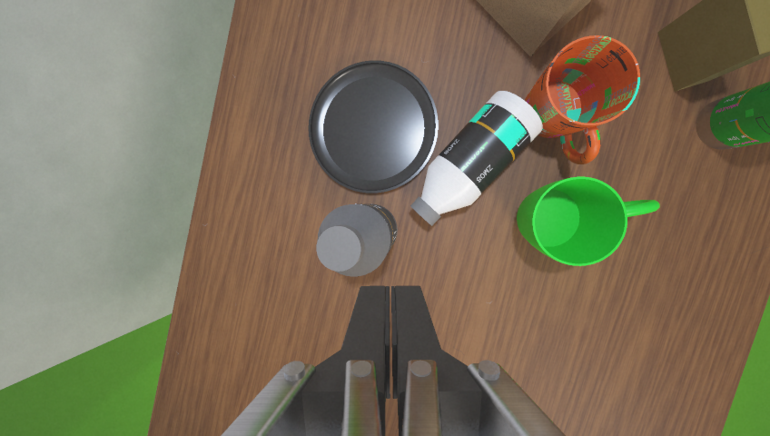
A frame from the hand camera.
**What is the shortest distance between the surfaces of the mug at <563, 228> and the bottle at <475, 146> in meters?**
0.04

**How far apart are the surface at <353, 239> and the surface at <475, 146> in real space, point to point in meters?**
0.15

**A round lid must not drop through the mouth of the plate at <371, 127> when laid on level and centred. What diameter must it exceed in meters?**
0.14

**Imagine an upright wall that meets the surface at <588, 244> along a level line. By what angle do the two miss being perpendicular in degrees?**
84

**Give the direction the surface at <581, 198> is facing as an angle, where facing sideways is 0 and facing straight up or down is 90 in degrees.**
8

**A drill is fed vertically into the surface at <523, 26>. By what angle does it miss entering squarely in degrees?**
90

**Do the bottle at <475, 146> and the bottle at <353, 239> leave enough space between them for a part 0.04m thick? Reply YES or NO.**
NO

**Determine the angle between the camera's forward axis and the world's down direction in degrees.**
7

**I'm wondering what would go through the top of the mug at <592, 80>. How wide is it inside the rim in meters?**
0.07

